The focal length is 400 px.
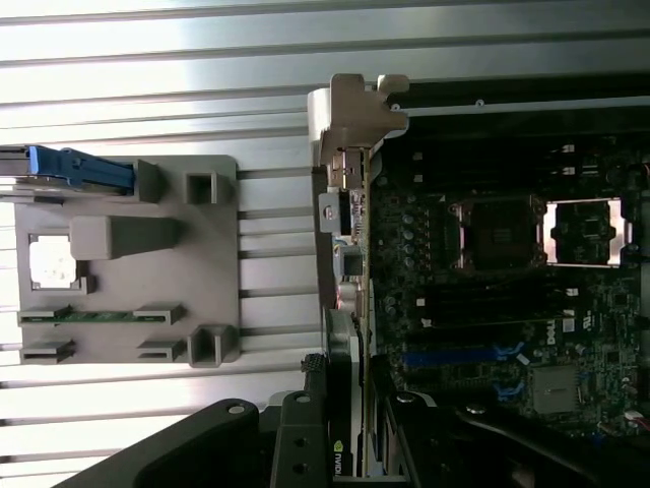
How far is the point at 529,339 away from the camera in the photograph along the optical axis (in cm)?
39.7

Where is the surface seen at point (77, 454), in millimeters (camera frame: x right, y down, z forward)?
(-260, 218, 418)

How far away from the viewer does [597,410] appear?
40.4 centimetres

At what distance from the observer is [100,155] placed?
0.394m

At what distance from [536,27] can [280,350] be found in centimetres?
41.0

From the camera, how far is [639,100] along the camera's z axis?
0.236 meters

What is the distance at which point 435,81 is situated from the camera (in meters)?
0.392

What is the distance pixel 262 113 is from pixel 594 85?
1.084 feet

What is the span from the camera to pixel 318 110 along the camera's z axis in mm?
233

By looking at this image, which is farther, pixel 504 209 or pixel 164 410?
pixel 164 410

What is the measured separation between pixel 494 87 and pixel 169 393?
453 millimetres

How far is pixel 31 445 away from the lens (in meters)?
0.418

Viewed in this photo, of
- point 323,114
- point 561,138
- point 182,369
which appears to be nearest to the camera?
point 323,114

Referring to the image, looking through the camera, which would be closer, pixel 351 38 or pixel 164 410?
pixel 351 38

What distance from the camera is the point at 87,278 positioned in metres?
0.388

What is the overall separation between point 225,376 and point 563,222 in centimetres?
37.2

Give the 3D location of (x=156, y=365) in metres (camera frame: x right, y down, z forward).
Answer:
(-0.173, 0.120, 0.411)

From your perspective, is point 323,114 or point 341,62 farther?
point 341,62

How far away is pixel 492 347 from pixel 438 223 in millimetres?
134

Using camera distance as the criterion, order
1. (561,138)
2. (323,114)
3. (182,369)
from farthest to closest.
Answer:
(182,369) → (561,138) → (323,114)

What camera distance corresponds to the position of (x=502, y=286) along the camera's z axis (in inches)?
15.30

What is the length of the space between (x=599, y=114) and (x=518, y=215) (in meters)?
0.131

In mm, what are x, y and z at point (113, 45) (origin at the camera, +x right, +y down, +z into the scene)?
(-205, -199, 386)
